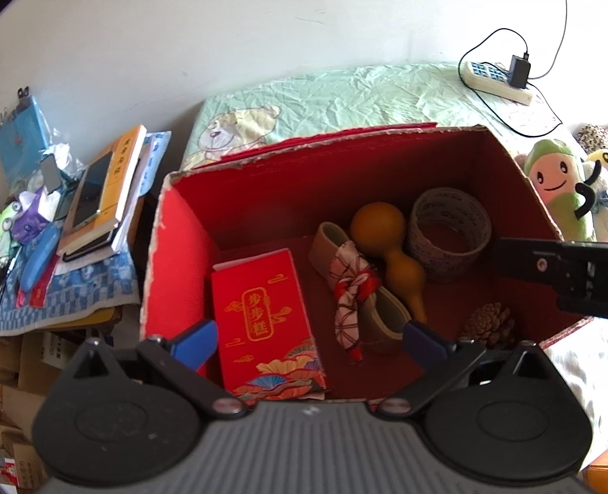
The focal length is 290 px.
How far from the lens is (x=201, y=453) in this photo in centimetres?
4.2

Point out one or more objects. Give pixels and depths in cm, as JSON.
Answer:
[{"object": "open red cardboard box", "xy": [181, 243], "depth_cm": 22.6}, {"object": "red packet box", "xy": [262, 316], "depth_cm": 23.1}, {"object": "pine cone", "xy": [489, 324], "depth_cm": 19.4}, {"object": "brown gourd", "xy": [385, 235], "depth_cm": 25.5}, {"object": "red-and-white cloth", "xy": [352, 293], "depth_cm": 23.6}, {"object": "tape roll", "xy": [449, 231], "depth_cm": 29.5}]

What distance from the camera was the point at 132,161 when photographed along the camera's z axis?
1.423 feet

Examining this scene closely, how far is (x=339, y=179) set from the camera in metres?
0.250

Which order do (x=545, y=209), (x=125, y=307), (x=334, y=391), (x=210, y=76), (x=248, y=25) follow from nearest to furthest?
(x=545, y=209), (x=334, y=391), (x=125, y=307), (x=248, y=25), (x=210, y=76)

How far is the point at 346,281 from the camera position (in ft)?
0.794

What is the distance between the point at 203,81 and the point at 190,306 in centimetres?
52.3

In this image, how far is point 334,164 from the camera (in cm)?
23.4

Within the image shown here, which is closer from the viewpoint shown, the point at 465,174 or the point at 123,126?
the point at 465,174

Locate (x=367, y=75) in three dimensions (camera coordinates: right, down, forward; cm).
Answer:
(12.9, -35.7, 50.7)

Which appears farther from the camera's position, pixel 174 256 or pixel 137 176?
pixel 137 176

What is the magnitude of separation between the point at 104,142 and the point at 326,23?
0.605 meters

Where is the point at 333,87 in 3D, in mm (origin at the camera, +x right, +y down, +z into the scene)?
(55, -308, 492)

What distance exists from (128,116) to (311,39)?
456 millimetres

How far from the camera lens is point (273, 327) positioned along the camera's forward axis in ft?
0.735

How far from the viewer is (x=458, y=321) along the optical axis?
9.35 inches

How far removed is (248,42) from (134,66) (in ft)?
0.838

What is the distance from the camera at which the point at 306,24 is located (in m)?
0.444
